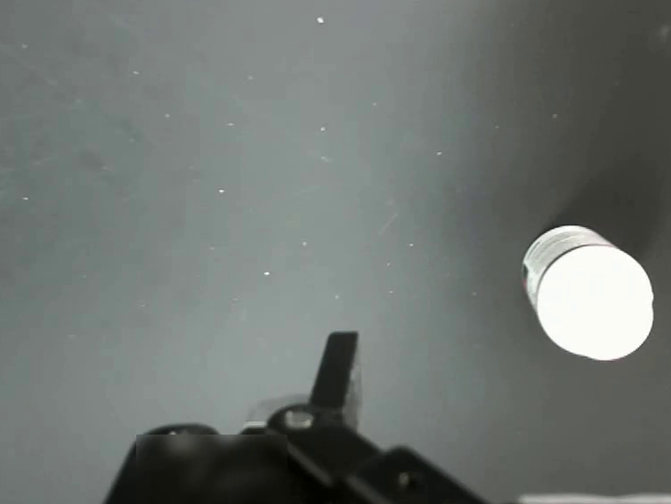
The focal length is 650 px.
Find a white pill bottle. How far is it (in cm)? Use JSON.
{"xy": [591, 297], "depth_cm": 31.7}
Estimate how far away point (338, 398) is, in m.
0.12
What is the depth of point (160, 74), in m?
0.37
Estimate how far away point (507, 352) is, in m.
0.41
